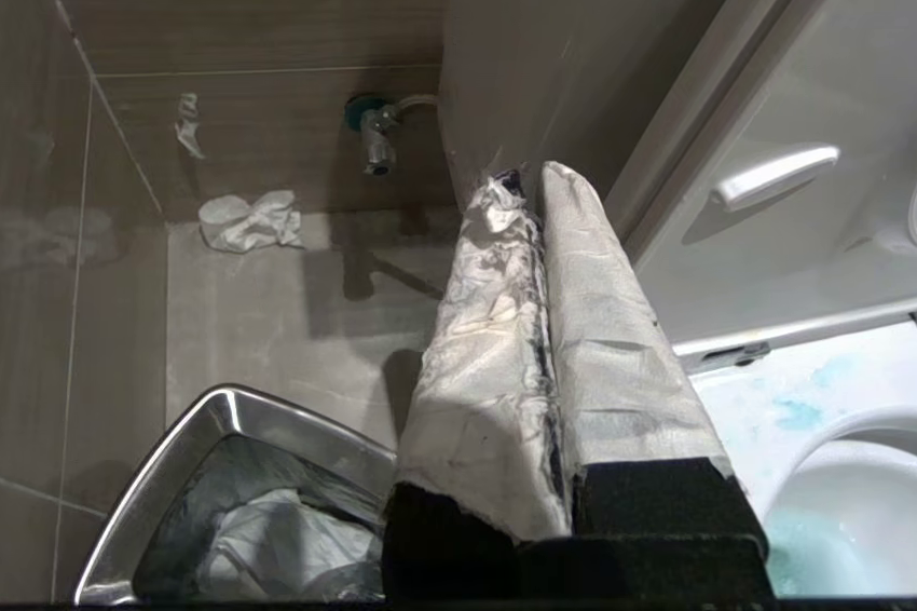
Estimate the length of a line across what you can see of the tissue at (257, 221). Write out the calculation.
Physical size ≈ 11.2 cm
Endpoints: (201, 227), (300, 218)
Size in pixels = √((300 − 201)² + (227 − 218)²) = 99 px
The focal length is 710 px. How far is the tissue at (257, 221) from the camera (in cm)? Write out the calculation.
Depth = focal length × physical size ÷ size in pixels = 710 × 11.2 ÷ 99 = 80.3 cm
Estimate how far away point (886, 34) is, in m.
0.205
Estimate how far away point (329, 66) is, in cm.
63.9
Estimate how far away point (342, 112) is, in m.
0.700
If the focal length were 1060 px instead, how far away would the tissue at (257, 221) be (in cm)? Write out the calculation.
Depth = focal length × physical size ÷ size in pixels = 1060 × 11.2 ÷ 99 = 119.9 cm
